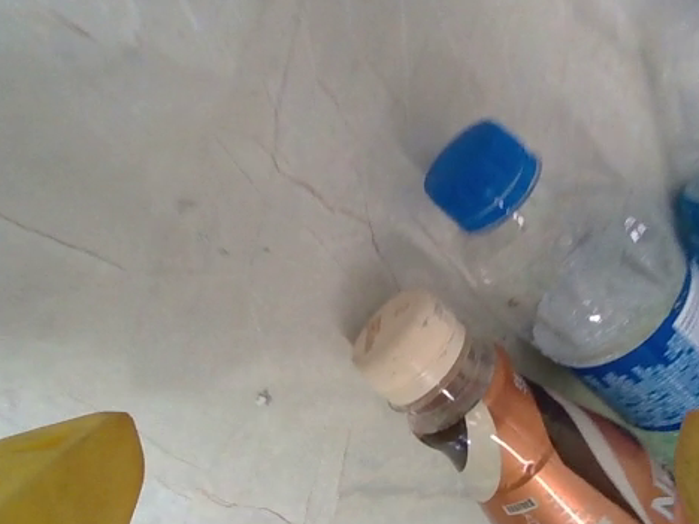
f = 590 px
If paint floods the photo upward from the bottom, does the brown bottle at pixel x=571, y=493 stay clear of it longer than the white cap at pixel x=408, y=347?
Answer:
no
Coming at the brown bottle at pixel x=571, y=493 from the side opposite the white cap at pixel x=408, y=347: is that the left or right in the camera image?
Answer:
right
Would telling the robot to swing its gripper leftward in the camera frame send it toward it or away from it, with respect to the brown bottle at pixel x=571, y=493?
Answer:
away from it
